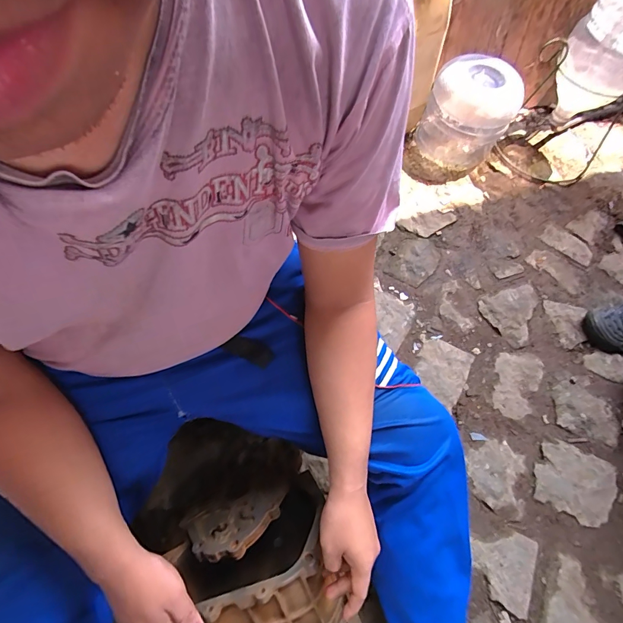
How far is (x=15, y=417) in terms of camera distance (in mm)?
384

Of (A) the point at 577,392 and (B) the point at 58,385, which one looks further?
(A) the point at 577,392

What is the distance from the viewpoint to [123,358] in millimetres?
397

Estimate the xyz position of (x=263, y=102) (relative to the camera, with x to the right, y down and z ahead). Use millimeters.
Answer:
(-31, -134, 230)

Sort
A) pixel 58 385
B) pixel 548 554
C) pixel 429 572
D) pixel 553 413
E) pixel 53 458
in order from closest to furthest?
pixel 53 458, pixel 58 385, pixel 429 572, pixel 548 554, pixel 553 413

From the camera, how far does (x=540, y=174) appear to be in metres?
1.215

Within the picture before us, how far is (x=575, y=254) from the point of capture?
43.07 inches

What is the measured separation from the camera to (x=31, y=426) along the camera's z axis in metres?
0.393

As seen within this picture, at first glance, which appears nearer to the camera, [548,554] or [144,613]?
[144,613]

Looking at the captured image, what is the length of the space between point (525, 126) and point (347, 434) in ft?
4.662

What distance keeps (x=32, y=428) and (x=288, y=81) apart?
0.434 meters

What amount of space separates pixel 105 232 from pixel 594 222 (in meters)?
1.414

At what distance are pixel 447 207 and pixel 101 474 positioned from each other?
3.635 feet

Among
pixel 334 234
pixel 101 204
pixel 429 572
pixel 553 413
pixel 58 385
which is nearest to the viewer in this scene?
pixel 101 204

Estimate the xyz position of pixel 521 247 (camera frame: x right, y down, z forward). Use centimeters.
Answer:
(63.9, -19.6, 109.0)

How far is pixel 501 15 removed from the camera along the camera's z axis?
42.81 inches

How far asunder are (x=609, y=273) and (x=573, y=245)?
140 millimetres

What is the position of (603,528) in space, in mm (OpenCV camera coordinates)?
(636, 474, 782)

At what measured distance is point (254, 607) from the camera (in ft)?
1.617

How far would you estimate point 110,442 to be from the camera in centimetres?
47.9

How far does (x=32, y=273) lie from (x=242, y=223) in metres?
0.154

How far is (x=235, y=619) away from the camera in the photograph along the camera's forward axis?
49.2 cm

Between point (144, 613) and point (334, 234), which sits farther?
point (144, 613)
